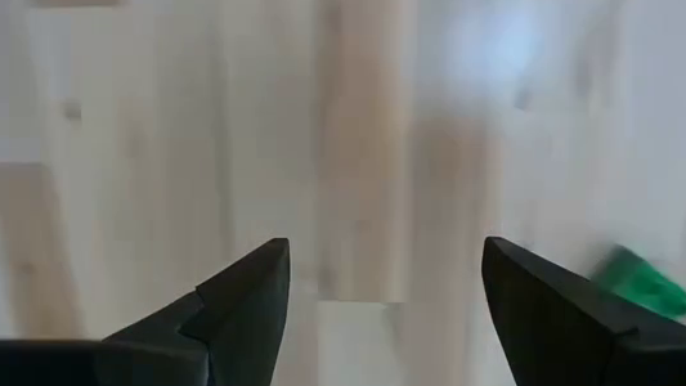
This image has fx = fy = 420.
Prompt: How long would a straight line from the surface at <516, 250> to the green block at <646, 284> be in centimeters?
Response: 13.4 cm or so.

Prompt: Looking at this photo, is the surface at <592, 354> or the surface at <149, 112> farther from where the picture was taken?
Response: I'd go with the surface at <149, 112>.

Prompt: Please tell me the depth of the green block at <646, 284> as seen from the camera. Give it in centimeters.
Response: 18.5 cm, roughly.

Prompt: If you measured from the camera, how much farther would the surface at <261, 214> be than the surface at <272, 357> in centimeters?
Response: Something like 11.7 cm.

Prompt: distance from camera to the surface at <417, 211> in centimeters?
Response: The camera is 20.3 cm from the surface at <417, 211>.

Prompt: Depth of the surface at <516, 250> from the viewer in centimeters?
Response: I'd say 9.4 cm.

